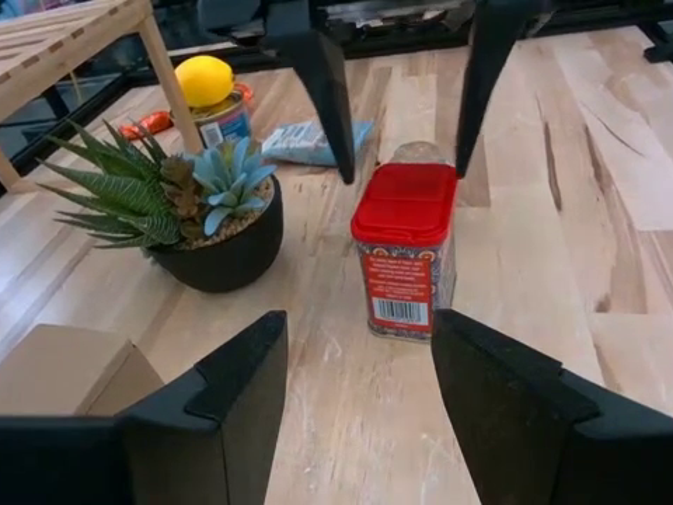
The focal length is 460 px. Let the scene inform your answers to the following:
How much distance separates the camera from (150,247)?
0.289 meters

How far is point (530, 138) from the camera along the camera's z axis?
423 mm

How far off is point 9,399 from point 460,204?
1.035 ft

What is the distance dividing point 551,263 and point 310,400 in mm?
178

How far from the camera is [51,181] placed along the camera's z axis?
531 mm

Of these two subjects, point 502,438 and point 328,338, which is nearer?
point 502,438

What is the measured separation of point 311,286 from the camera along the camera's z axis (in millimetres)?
320

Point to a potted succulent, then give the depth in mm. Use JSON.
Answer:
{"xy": [208, 211], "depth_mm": 270}

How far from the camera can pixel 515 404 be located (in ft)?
0.231

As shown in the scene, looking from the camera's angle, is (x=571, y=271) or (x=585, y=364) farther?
(x=571, y=271)

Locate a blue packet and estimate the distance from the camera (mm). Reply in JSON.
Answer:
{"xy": [304, 139], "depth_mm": 445}

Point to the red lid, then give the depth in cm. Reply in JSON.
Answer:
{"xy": [405, 184], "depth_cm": 24.8}

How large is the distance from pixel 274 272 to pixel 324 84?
0.527ft

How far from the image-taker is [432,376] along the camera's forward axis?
0.828ft

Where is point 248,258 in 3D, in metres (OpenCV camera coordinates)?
(-0.059, 0.004, 0.304)

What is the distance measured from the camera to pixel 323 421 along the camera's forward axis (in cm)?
24.1

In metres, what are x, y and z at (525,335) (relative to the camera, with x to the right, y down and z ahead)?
(0.107, 0.047, 0.263)

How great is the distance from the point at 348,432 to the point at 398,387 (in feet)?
0.122

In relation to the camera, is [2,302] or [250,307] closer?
[250,307]

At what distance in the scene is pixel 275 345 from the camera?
0.286 ft
